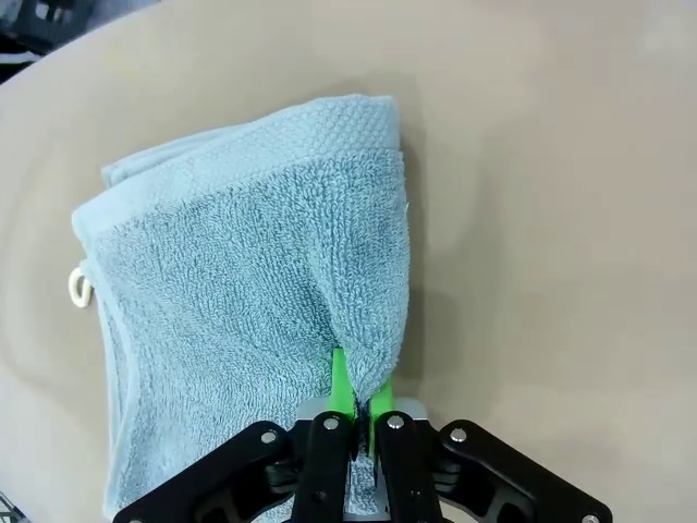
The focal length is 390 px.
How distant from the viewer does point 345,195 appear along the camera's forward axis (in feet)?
0.396

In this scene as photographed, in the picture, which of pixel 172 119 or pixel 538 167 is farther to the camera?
pixel 172 119

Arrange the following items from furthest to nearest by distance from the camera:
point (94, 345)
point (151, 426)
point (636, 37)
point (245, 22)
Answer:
1. point (94, 345)
2. point (151, 426)
3. point (245, 22)
4. point (636, 37)

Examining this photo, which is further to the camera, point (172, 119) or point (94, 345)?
point (94, 345)

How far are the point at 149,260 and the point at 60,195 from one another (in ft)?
0.402

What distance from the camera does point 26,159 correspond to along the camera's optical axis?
0.719ft

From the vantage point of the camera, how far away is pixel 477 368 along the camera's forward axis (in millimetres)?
149

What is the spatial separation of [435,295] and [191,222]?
3.92 inches

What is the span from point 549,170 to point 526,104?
0.086 feet

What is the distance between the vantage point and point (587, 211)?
0.417 ft

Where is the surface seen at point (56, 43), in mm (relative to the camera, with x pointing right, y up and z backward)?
(-1302, 1008, -1176)

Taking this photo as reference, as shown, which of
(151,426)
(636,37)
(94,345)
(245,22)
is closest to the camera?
(636,37)

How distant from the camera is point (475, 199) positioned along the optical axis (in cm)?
13.9

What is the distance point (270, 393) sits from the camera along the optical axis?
157mm

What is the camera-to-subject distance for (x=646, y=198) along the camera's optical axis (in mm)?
118

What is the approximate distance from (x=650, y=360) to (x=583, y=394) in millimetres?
33

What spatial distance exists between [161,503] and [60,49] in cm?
29.4

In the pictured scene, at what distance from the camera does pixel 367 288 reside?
0.127m

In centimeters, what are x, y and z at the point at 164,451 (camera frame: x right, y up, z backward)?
(-9.7, -9.4, -17.5)

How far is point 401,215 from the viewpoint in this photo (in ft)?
0.415

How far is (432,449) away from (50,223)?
27.0 cm

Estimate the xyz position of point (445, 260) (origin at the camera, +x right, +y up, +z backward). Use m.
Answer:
(0.036, 0.004, -0.146)

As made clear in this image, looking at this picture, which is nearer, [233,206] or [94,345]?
[233,206]
